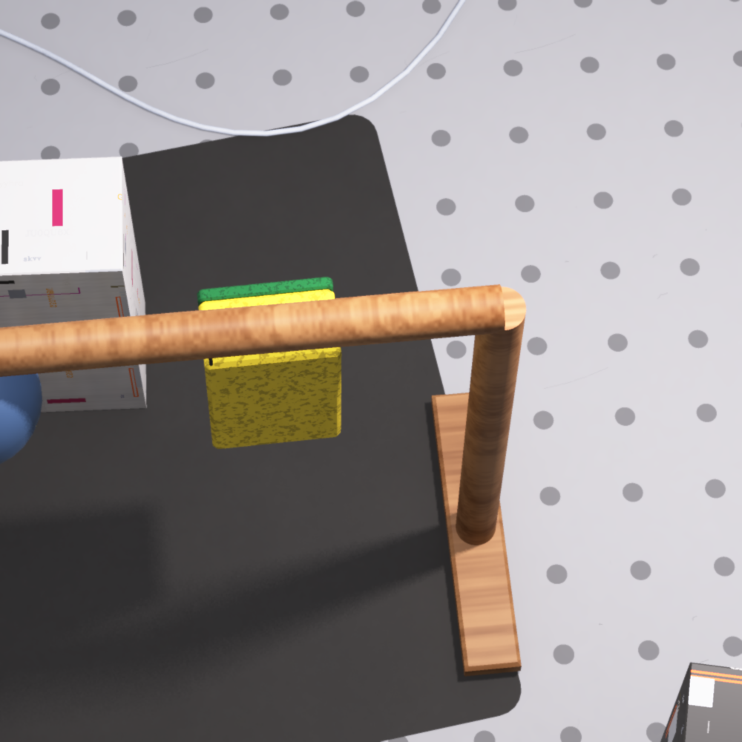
I'd like to know the distance between point x=473, y=481 and point x=461, y=625. Use metres. Roughly is fine. Return JSON.
=> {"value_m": 0.1}
How far does the camera sit from the sponge at x=272, y=380, in metres? Roughly is fine. Return JSON.
=> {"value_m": 1.2}
What is the depth value of point x=461, y=625, in metres? Roughly is fine. Return JSON.
=> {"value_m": 1.4}
Compute the depth of point x=530, y=339 in camera coordinates. Use metres. Roughly is fine. Return JSON.
=> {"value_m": 1.5}
